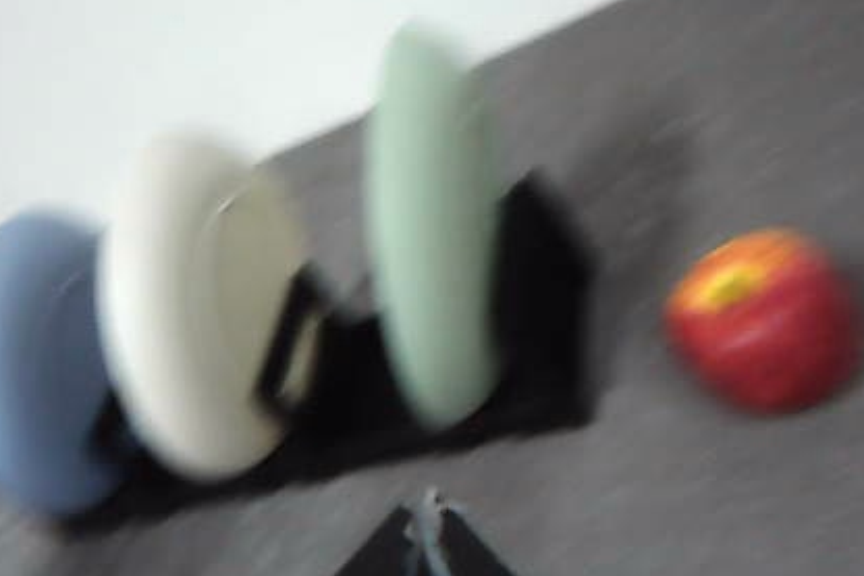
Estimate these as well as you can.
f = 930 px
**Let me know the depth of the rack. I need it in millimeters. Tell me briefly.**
The distance between the lens and the rack is 577mm.

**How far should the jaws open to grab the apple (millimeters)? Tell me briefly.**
To fit around the apple, the fingers should spread 71mm.

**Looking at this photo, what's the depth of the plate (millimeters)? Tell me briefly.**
The distance from the camera to the plate is 469mm.

